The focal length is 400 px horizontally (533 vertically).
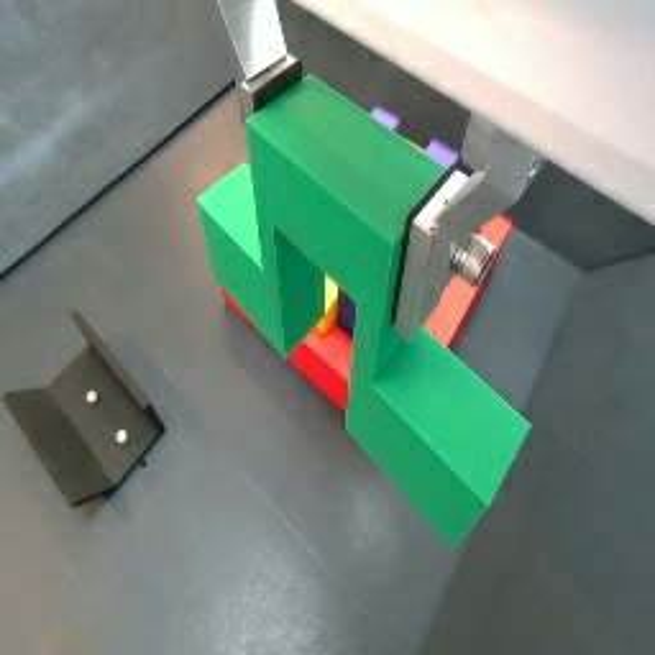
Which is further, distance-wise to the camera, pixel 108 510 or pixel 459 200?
pixel 108 510

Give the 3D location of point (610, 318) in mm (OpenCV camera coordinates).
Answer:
(293, -7, 399)

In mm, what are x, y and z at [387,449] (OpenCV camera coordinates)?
(28, 39, 169)

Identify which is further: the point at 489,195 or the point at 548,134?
the point at 489,195

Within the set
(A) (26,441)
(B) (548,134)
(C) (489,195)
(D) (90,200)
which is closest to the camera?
(B) (548,134)

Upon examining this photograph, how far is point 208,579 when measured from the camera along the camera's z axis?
340mm

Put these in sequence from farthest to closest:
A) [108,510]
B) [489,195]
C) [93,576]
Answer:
[108,510], [93,576], [489,195]

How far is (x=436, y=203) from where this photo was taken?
4.21 inches

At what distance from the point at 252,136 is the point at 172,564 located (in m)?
0.311

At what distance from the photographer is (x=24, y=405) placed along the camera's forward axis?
37.3 cm

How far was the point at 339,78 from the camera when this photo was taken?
23.20 inches

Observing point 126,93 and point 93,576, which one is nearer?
point 93,576

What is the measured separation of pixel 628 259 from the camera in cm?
43.6

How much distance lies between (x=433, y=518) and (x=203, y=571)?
0.250m

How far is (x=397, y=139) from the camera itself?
0.127 metres

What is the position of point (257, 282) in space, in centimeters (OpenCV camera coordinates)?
(-3.0, -1.6, 19.1)

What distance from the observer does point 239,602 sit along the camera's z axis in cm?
33.2

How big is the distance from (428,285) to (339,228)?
29 millimetres

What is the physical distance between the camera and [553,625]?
26.3cm

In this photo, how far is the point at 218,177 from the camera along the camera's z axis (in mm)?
545

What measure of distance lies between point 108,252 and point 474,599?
482 millimetres

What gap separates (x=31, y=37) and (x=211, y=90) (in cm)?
22.4

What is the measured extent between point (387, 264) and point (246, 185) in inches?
4.50
